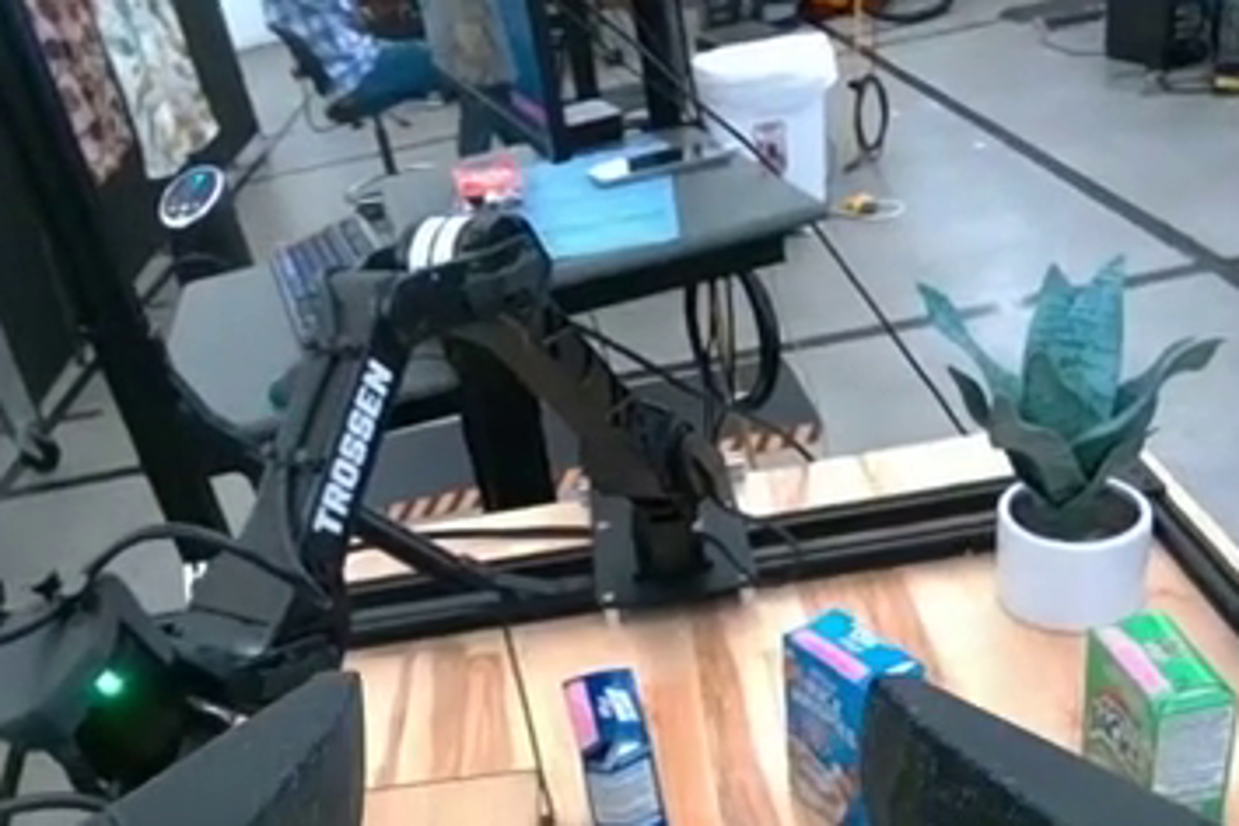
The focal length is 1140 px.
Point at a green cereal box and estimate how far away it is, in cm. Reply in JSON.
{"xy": [1156, 694], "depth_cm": 56.9}
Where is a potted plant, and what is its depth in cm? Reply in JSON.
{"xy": [1055, 407], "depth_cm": 75.6}
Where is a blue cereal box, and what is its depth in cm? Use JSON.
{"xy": [596, 694], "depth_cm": 65.3}
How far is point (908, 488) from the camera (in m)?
0.996
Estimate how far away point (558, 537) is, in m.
1.038
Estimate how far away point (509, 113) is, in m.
1.455
